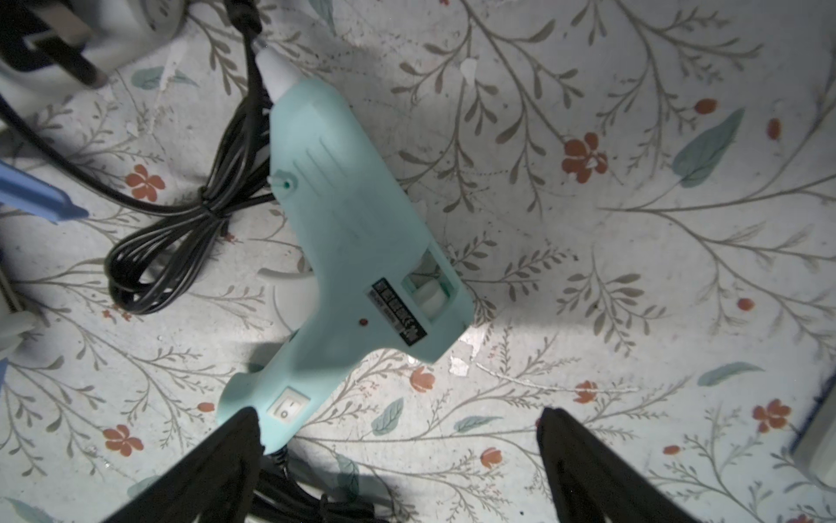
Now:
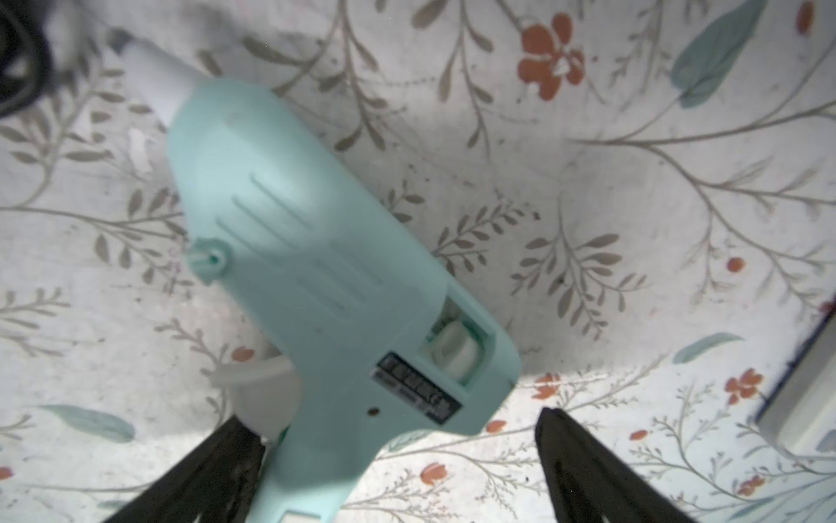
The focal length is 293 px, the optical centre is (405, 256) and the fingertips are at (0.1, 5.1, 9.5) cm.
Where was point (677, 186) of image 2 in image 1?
[685, 241]
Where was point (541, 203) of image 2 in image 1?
[579, 249]
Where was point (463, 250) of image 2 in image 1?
[522, 279]
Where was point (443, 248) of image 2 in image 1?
[508, 277]
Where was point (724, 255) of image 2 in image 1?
[734, 296]
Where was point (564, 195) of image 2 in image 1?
[595, 244]
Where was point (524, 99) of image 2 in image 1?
[566, 182]
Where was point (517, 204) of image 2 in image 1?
[561, 249]
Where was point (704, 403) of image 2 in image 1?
[734, 428]
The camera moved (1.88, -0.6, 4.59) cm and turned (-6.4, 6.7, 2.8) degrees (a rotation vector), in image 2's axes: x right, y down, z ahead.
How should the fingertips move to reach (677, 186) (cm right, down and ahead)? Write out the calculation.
Same point in image 1: (685, 241)
Lens distortion: small
With the camera's turn undone = (685, 241) rotated by (6.4, -6.7, -2.8) degrees = (627, 199)
Disparity in x = 627 - 677 = -50 px
Pixels from centre = 627 - 405 = 222 px
Depth = (focal length * move right - pixels from centre * move ahead) / disparity = (293 * 1.88 - 222 * 4.59) / (-50) = (550.84 - 1018.98) / (-50) = -468.14 / (-50) = 9.4 cm
Right of the camera ≈ 8.8 cm
Down from the camera ≈ -2.1 cm
Offset = (right, down, depth) - fingertips = (8.8, -2.1, 9.4) - (0.1, 5.1, 9.5) = (8.7, -7.2, -0.1) cm
Between the fingers? no
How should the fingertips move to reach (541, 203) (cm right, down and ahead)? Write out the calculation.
Same point in image 1: (579, 249)
Lens distortion: small
With the camera's turn undone = (579, 249) rotated by (6.4, -6.7, -2.8) degrees = (536, 210)
Disparity in y = 210 - 203 = 7 px, too small to triangulate
Depth ≈ 9.0 cm
Right of the camera = (x - centre x) * depth / focal length = (541 - 405) * 9.0 / 293 = 4.2 cm
Down from the camera = (y - centre y) * depth / focal length = (203 - 256) * 9.0 / 293 = -1.6 cm
Offset = (right, down, depth) - fingertips = (4.2, -1.6, 9.0) - (0.1, 5.1, 9.5) = (4.1, -6.7, -0.5) cm
Between the fingers? no
